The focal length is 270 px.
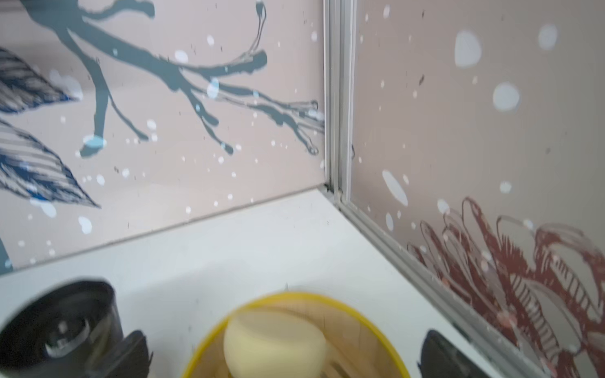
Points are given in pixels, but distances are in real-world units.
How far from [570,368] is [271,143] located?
1.656 ft

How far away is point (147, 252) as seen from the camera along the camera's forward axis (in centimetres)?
41.6

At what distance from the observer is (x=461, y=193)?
37.2 cm

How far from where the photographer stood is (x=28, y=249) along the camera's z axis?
434mm

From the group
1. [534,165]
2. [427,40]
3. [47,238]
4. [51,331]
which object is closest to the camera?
[51,331]

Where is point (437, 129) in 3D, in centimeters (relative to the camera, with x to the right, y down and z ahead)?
(17.7, -7.3, 38.0)

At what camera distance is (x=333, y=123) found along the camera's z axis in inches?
22.62

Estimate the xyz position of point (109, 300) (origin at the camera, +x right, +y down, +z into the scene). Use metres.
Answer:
(-0.130, 0.070, 0.174)

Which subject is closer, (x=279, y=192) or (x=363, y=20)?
(x=363, y=20)

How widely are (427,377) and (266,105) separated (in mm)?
507

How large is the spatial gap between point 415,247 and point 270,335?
331mm

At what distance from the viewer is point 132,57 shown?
404mm

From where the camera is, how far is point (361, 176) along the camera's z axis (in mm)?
568

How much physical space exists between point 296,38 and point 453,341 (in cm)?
49.7

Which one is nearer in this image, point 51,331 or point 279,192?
point 51,331

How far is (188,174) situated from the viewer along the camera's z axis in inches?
20.52

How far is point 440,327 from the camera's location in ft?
1.008

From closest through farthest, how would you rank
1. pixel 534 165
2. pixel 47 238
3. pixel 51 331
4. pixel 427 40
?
pixel 51 331, pixel 534 165, pixel 427 40, pixel 47 238

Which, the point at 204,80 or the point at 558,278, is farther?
the point at 204,80

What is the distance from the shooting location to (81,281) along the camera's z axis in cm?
18.7

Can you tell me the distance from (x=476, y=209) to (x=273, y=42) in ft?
1.344

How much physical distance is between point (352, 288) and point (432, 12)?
1.085ft

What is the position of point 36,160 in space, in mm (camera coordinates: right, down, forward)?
(-423, -43, 401)
